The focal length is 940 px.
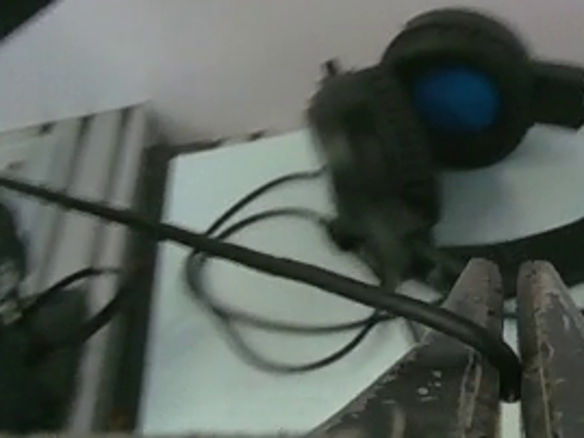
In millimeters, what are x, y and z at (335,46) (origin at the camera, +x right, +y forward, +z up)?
(35, 720, 132)

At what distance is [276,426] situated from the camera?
469 millimetres

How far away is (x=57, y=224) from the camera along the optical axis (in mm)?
648

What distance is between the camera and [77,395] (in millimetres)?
519

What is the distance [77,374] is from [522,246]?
0.243 meters

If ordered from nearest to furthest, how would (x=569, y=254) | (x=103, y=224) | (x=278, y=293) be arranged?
1. (x=569, y=254)
2. (x=278, y=293)
3. (x=103, y=224)

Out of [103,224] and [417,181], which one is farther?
[103,224]

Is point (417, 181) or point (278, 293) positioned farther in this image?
point (278, 293)

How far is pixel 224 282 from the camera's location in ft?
1.853

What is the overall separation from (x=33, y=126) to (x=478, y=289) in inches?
26.57

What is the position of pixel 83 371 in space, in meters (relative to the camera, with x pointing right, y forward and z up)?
(-0.104, 0.532, -0.079)

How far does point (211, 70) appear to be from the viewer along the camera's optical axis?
2.410 ft

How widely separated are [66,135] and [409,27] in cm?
30.1

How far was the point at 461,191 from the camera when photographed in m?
0.574

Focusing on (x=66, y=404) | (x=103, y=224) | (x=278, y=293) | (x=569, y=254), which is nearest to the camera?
(x=569, y=254)

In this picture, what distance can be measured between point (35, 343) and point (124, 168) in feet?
0.593

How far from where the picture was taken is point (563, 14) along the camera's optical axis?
70.2cm

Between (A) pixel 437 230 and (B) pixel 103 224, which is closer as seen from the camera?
(A) pixel 437 230

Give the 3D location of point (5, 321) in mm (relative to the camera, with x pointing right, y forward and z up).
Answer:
(-123, 462, -45)

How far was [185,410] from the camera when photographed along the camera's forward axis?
19.43 inches

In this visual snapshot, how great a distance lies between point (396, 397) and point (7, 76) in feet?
2.264

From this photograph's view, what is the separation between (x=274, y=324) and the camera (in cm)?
52.7

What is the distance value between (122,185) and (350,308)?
22.1cm
